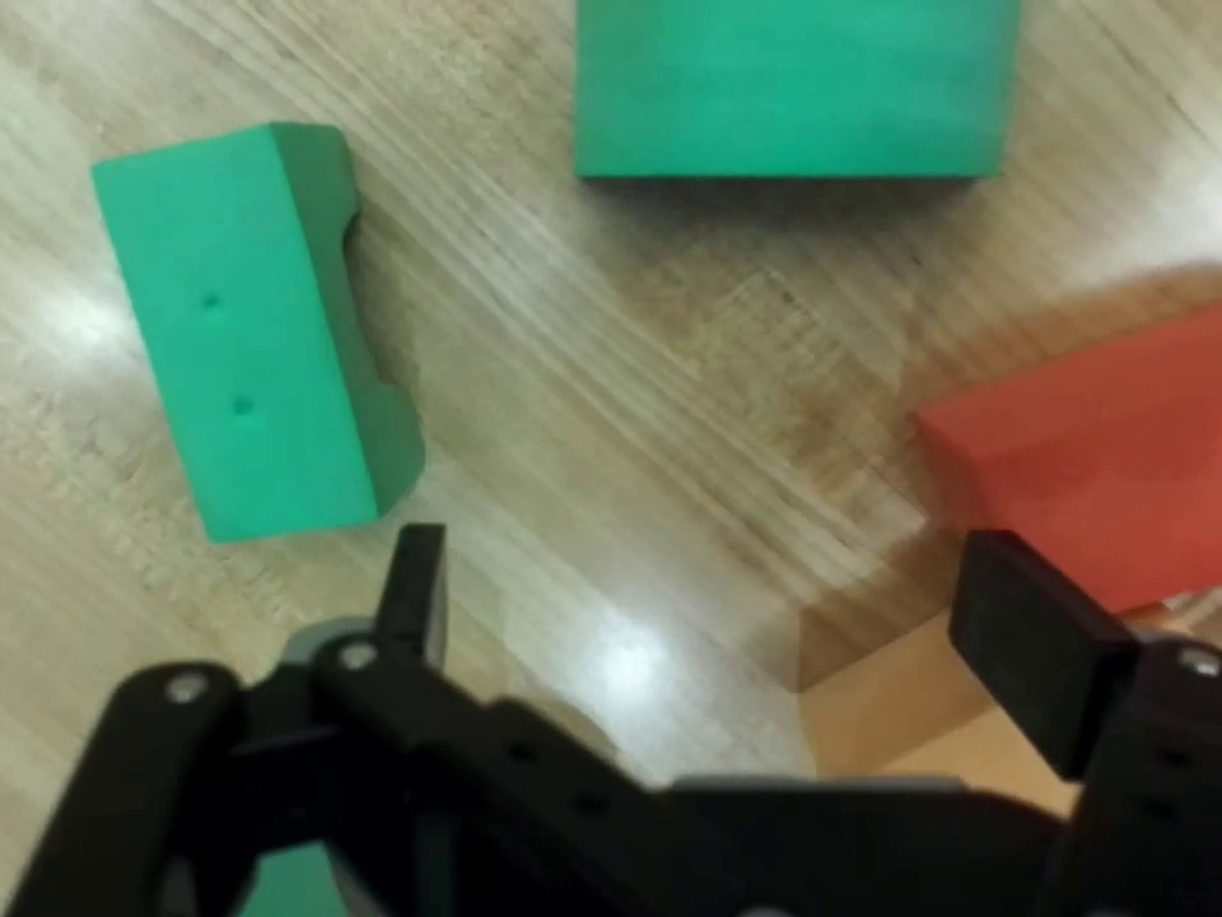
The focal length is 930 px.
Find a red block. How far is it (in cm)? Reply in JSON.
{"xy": [1150, 454], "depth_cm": 15.7}
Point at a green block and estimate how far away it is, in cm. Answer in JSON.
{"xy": [228, 208], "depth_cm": 16.8}
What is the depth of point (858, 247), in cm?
18.9
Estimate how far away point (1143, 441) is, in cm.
15.6
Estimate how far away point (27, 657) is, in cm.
24.5
